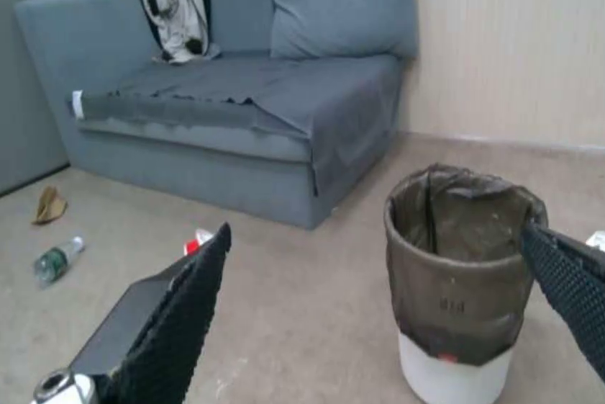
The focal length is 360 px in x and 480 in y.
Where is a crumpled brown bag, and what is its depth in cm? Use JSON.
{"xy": [49, 207], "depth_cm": 130.1}
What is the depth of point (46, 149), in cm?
158.1
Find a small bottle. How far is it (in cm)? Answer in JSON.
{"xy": [56, 260], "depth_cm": 98.4}
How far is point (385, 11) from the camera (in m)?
1.412
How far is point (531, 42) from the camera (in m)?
1.359
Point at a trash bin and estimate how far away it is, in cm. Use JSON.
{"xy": [457, 294], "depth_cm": 51.8}
